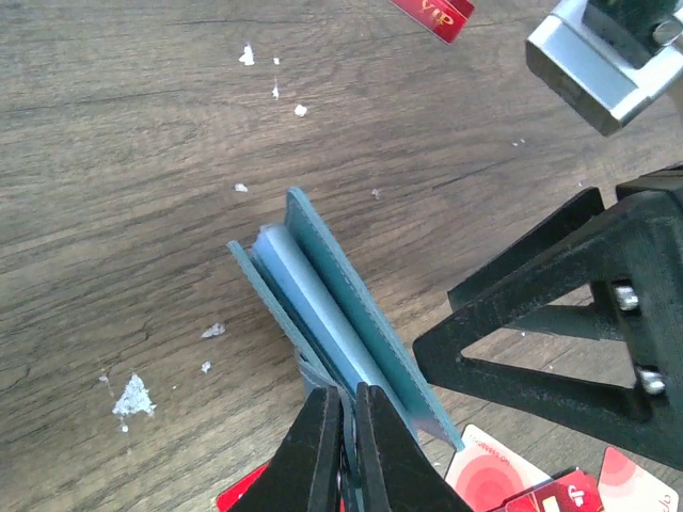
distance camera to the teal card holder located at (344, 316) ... 135 mm
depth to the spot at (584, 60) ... 122 mm
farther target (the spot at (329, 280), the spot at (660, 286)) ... the spot at (329, 280)
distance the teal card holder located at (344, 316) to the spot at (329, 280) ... 13 mm
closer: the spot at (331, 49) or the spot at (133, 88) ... the spot at (133, 88)
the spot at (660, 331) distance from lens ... 93 mm
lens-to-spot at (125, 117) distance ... 211 mm
